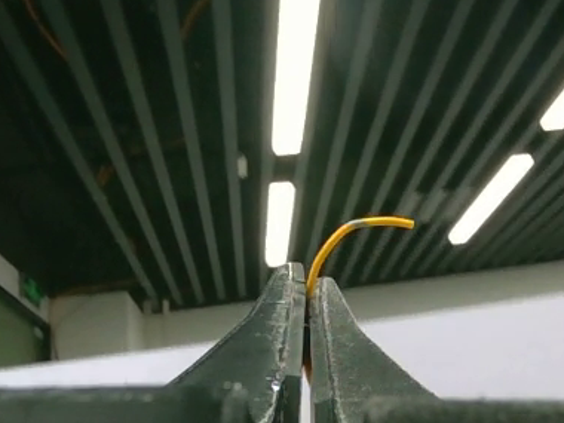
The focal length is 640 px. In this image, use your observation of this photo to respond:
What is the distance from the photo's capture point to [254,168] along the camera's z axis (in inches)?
112.59

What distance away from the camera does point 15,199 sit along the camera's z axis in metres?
2.85

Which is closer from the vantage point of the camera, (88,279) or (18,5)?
(18,5)

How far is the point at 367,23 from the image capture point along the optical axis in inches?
80.55

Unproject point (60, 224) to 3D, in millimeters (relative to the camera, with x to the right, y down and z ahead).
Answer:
(-1050, 63, 3093)

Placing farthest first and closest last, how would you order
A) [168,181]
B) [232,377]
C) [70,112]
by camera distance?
[168,181], [70,112], [232,377]

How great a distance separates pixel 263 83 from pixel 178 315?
2.33m

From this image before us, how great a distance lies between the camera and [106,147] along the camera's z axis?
2.61 metres

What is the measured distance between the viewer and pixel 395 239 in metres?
3.74

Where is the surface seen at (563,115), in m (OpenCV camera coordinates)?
(1.187, -0.407, 2.638)

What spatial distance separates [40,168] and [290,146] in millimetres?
1028

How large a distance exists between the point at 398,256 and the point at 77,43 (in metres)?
2.48

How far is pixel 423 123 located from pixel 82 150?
1398mm

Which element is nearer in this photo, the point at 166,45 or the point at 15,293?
the point at 166,45

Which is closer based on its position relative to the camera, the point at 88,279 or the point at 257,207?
the point at 257,207

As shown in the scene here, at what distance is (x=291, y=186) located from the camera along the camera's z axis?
3.02m

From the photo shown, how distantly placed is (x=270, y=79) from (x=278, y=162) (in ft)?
2.15

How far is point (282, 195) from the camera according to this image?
308.0 cm

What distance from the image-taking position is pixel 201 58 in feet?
7.03

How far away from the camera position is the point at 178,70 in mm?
2162

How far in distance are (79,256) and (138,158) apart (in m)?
0.96

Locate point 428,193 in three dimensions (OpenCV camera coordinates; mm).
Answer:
(760, -93, 3294)

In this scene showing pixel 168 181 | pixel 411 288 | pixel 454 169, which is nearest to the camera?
pixel 168 181
